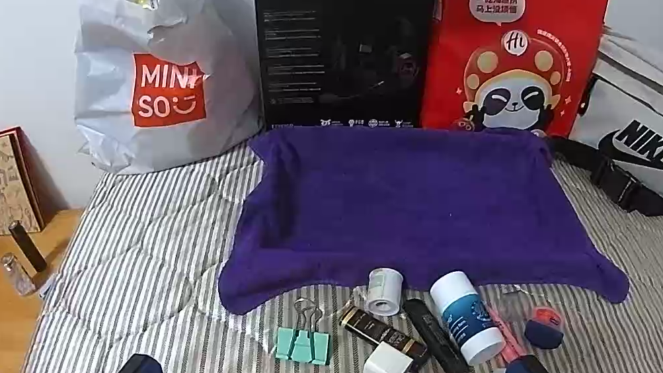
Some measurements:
the on-screen vertical direction for getting the Miniso bag at [167, 88] to the purple cloth at [343, 202] is down
The side of the image the purple cloth at [343, 202] must move toward to reach the Miniso bag at [167, 88] is the left.
direction to move the purple cloth at [343, 202] to reach the white pill bottle at [461, 309], left or right: right
Vertical direction of the purple cloth at [343, 202] from the white pill bottle at [461, 309] in the frame: up
